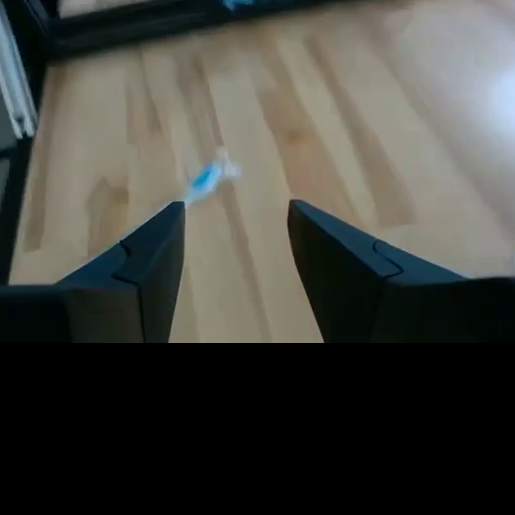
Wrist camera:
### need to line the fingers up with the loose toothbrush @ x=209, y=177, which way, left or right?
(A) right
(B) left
(B) left

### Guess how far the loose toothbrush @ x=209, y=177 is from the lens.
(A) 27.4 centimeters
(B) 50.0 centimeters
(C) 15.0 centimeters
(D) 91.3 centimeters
(A) 27.4 centimeters

